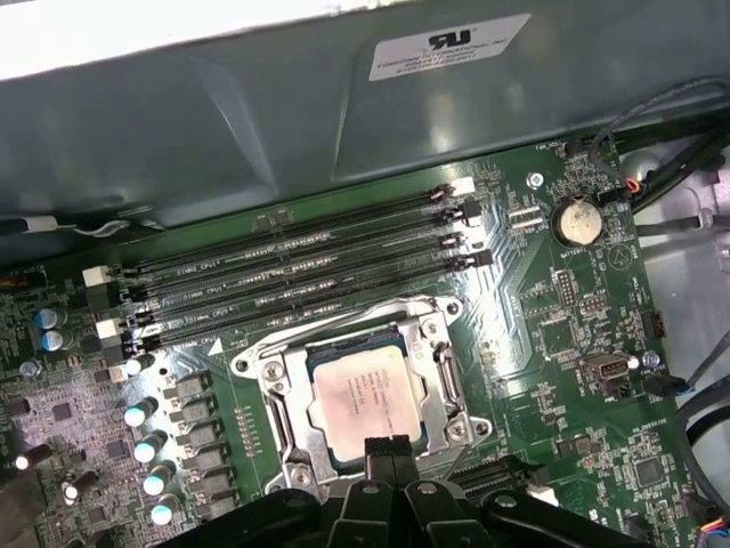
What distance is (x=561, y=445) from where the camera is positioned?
20.7 cm

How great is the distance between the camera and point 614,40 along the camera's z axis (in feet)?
0.36

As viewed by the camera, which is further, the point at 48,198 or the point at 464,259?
the point at 464,259

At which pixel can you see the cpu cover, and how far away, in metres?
[439, 384], 0.194 metres

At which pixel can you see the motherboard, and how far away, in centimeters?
(570, 341), 20.8 centimeters

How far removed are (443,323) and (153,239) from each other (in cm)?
12.7

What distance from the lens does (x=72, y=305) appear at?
0.604 feet

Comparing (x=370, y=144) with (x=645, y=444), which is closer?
(x=370, y=144)

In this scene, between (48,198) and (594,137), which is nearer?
(48,198)

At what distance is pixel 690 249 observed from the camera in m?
0.23

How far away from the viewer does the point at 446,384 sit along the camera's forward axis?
19.6cm

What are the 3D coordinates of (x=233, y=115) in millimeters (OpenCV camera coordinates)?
(-28, -36, 99)

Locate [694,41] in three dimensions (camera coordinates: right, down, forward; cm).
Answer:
(9.5, -6.8, 12.8)

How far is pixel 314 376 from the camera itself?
0.19 m

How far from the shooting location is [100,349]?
18.5cm

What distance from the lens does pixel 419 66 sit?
3.71 inches

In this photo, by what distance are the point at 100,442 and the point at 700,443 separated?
0.28 metres

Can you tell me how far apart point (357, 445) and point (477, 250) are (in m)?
0.10

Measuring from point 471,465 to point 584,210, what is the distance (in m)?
0.12
